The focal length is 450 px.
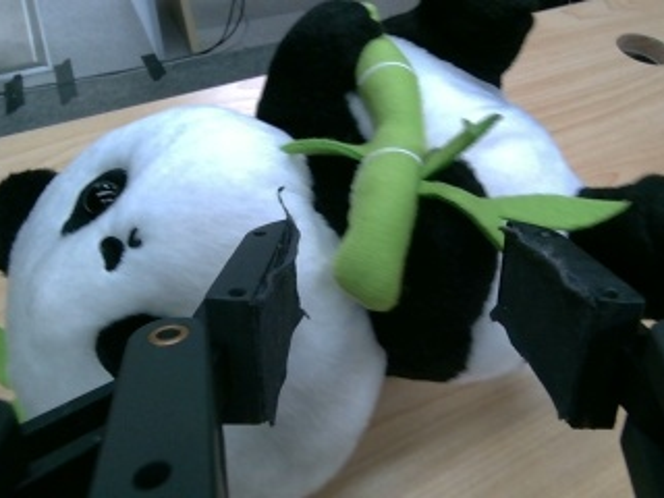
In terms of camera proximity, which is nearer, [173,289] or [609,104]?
[173,289]

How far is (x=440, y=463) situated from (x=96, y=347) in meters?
0.136

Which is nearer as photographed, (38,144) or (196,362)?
(196,362)

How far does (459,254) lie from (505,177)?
0.031 metres

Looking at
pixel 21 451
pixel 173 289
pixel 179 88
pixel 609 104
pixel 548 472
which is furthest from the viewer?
pixel 179 88

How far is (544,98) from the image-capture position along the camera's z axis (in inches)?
12.94

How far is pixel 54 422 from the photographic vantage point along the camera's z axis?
67 millimetres

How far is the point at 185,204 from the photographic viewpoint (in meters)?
0.126

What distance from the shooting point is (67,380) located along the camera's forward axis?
0.131 meters

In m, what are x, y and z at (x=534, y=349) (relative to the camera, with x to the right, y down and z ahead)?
(0.039, 0.019, 0.085)

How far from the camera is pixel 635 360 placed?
0.066 m

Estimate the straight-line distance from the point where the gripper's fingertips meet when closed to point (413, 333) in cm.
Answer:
3.7

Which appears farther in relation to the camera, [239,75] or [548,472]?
[239,75]

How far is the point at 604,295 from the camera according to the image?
0.068 meters

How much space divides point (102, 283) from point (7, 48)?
5.603 feet

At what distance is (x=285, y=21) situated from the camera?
1.539 meters

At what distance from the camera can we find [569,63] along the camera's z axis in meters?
0.357

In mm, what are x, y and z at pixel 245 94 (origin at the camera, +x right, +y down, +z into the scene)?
(-60, -108, 317)

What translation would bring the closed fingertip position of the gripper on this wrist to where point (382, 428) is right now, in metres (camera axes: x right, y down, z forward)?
(0.006, 0.068, 0.077)

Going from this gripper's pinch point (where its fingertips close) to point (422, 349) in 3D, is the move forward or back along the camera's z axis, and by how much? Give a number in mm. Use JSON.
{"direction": "forward", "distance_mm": 32}

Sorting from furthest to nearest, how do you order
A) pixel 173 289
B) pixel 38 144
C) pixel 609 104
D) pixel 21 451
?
pixel 609 104 → pixel 38 144 → pixel 173 289 → pixel 21 451

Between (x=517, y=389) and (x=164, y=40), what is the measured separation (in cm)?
153.0

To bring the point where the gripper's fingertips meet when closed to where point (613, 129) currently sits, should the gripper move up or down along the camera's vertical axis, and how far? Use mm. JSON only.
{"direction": "up", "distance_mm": 93}

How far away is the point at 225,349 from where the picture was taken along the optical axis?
74 mm

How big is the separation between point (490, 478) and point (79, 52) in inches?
65.46

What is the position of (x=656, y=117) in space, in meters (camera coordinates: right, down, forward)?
(0.242, -0.098, 0.320)

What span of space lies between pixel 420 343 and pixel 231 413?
0.081m
